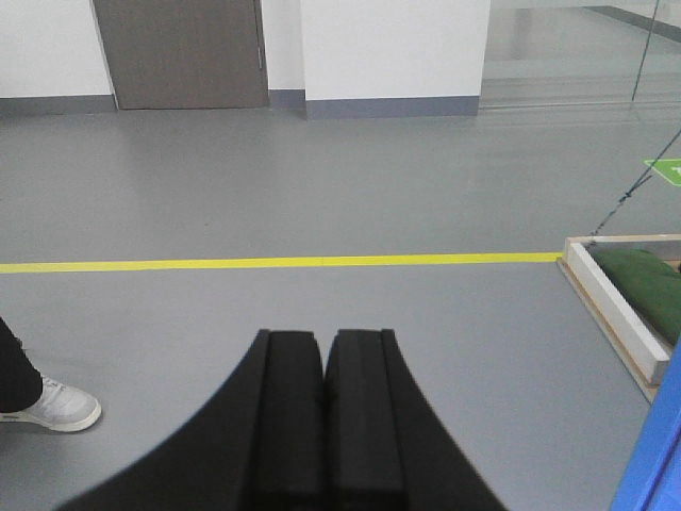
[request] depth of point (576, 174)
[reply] About 87 in.
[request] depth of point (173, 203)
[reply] About 84 in.
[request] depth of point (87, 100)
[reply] About 124 in.
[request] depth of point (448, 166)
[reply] About 92 in.
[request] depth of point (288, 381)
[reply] About 4 in.
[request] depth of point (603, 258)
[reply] About 61 in.
